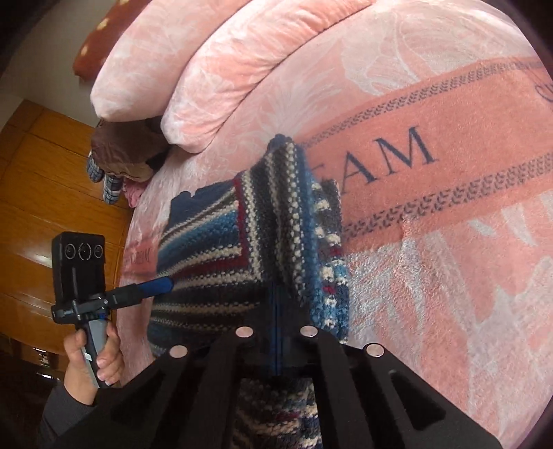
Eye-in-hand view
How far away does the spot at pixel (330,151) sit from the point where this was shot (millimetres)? 188 millimetres
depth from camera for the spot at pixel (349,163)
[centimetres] 17.0 centimetres
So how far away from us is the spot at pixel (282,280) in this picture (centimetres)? 12.8 centimetres
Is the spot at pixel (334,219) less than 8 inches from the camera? Yes
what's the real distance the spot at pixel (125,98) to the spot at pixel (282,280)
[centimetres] 44.4 centimetres
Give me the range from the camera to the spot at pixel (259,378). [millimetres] 69 millimetres
